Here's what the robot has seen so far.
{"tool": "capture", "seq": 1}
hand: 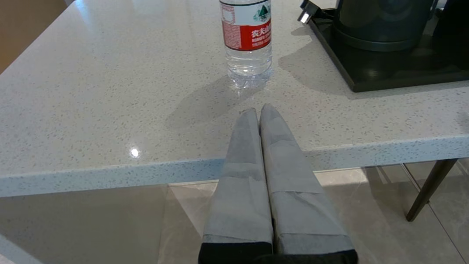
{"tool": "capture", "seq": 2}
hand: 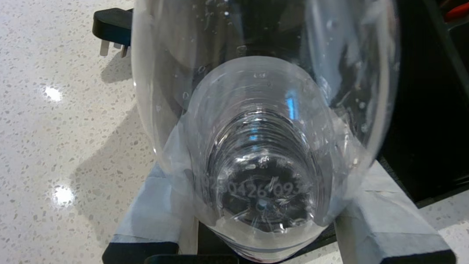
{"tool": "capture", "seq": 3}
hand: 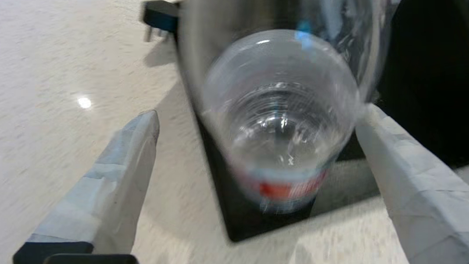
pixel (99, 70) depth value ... 0.300 meters
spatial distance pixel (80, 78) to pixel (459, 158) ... 0.354 meters
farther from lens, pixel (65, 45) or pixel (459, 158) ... pixel (65, 45)
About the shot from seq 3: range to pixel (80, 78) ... 0.299 meters
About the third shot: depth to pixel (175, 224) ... 0.223 meters
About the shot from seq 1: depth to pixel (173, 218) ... 1.254 meters
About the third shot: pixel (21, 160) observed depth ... 0.266 meters
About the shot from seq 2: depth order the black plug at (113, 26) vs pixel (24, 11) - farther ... pixel (24, 11)
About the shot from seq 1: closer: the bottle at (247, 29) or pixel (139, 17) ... the bottle at (247, 29)
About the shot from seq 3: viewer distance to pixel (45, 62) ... 0.316 meters
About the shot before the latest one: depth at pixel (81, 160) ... 0.236 meters
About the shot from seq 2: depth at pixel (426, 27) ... 0.162 meters
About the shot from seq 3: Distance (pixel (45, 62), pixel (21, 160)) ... 0.119 meters
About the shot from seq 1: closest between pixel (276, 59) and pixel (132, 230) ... pixel (276, 59)
